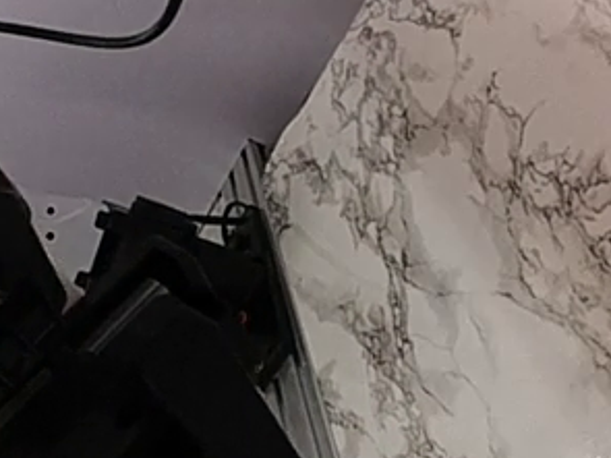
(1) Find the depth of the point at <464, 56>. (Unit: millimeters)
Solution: Roughly 441 mm from the viewpoint.
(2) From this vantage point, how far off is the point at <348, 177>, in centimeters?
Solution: I'd estimate 52.9 cm.
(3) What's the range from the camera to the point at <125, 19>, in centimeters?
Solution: It's roughly 66.0 cm from the lens.
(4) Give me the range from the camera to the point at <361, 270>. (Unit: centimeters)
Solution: About 46.7 cm.
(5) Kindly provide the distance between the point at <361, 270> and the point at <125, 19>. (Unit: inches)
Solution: About 14.5 in apart.
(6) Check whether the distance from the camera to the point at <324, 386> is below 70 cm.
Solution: Yes.
